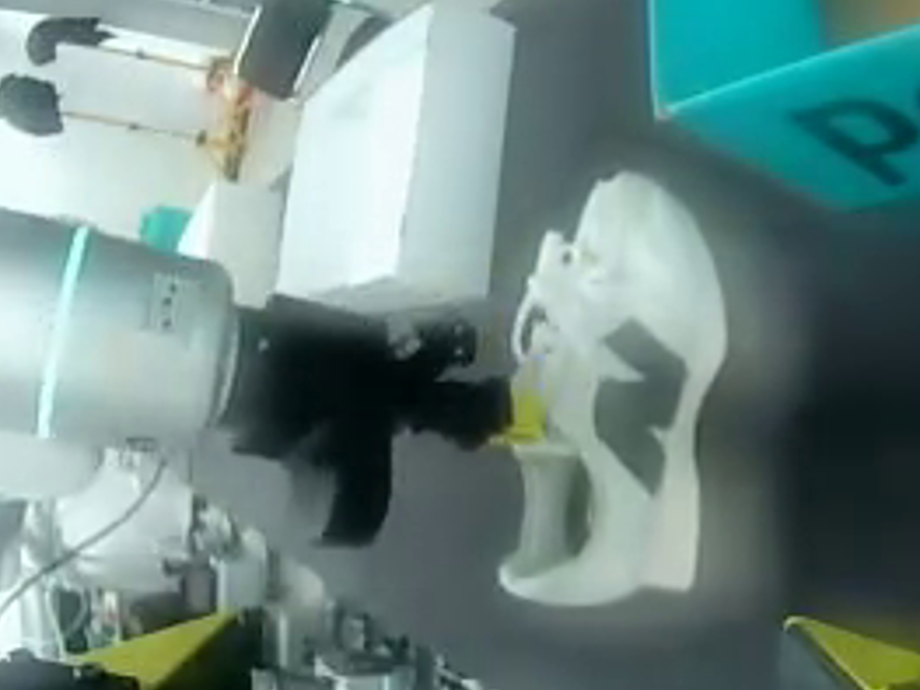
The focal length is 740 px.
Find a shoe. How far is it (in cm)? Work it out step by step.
Location: (620, 327)
Endpoints: (605, 600), (630, 177)
Span in pixels = √((630 − 605)² + (600 − 177)²) = 424 px
True span ≈ 28.0 cm
Distance from the camera = focal length × true span / span in pixels = 740 × 28.0 / 424 = 48.9 cm
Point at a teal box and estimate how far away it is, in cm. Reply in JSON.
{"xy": [900, 127], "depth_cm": 28.1}
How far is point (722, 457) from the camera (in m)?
0.459
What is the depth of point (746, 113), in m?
0.295
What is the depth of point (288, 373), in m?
0.334
